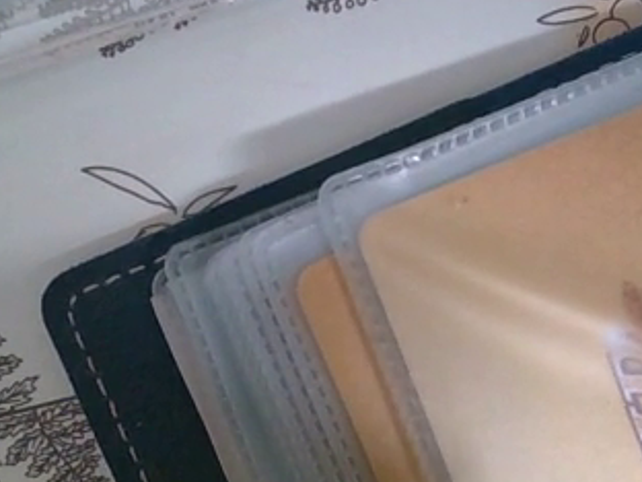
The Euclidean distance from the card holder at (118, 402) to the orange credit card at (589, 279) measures 58mm.
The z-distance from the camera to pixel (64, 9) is 98mm.
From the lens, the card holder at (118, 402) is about 96mm away.
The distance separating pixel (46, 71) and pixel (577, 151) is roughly 63mm.
